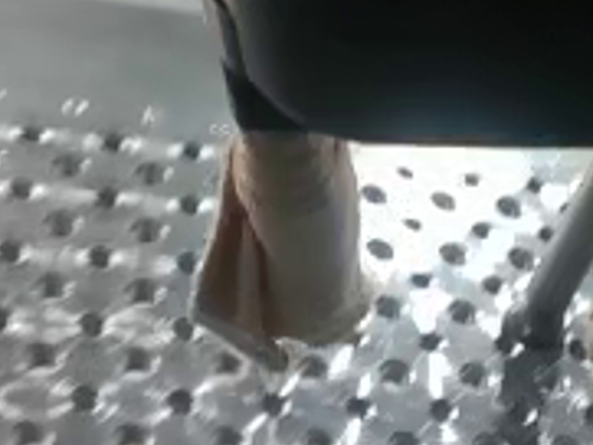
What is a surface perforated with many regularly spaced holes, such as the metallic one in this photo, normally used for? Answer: It is normally used for fastening equipment or fixtures in place, or for letting air or liquid pass through.
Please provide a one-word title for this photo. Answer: Workbench
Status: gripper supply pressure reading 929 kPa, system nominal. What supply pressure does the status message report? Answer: 929 kPa
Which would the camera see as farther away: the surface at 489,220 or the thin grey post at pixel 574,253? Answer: the surface at 489,220
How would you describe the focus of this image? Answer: Soft and rather blurry
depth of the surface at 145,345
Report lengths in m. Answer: about 0.234 m
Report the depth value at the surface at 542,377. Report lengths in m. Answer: about 0.245 m
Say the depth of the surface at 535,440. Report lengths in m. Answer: about 0.231 m
